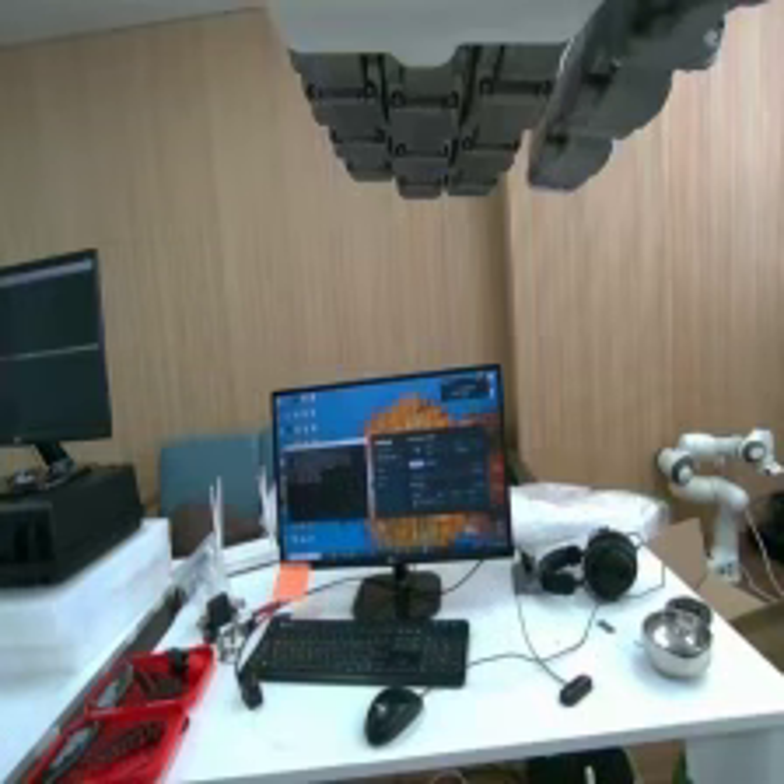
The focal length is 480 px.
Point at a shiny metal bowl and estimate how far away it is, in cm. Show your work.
Pixel: (677, 645)
Endpoints: (645, 644), (708, 644)
Span in pixels = 708 - 645 = 63 px
True span: about 10.7 cm
Depth = focal length * true span / span in pixels = 480 * 10.7 / 63 = 81.5 cm
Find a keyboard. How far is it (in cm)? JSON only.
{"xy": [358, 649], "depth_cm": 95.7}
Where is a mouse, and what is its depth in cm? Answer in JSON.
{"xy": [393, 715], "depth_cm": 76.8}
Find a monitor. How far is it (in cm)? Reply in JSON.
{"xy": [393, 474], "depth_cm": 110.0}
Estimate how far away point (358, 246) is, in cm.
275.5
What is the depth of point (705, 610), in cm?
90.8
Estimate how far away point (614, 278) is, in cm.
247.1
